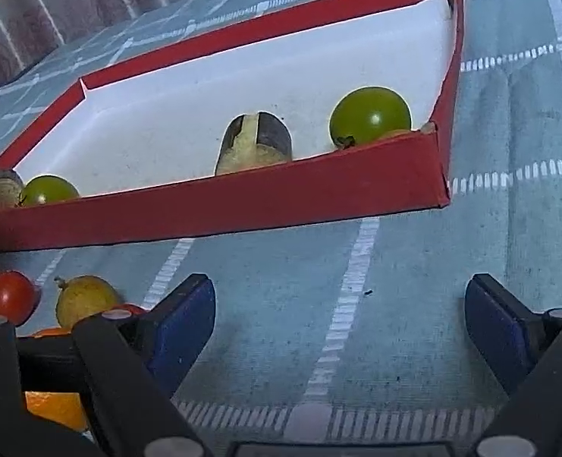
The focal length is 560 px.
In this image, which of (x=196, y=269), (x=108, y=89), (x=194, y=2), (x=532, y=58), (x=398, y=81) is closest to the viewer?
(x=196, y=269)

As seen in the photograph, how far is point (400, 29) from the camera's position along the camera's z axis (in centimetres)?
34.7

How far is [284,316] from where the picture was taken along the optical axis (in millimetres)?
203

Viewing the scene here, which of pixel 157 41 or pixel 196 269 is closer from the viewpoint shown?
pixel 196 269

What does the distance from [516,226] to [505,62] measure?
0.428ft

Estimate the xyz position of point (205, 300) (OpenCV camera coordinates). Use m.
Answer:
(-0.017, 0.016, 0.129)

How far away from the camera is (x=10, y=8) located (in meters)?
1.045

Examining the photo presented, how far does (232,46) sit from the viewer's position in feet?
1.313

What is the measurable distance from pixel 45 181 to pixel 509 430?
0.297 metres

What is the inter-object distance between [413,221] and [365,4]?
7.87 inches

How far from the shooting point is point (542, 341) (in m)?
0.090

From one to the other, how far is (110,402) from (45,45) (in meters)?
1.201

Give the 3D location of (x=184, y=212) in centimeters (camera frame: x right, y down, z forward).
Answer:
(-4.3, -0.6, 25.3)

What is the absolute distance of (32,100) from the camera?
62.4 cm

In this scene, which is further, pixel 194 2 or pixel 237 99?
pixel 194 2

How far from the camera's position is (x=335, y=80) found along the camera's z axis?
0.333 metres

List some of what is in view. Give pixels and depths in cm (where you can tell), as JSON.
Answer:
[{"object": "yellow fruit", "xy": [86, 300]}, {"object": "small red tomato", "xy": [10, 294], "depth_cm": 26.1}, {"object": "smaller green fruit", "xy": [50, 190], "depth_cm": 30.3}, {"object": "green tomato-like fruit", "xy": [371, 116], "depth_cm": 23.1}]

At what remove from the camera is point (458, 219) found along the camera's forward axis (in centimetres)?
20.4
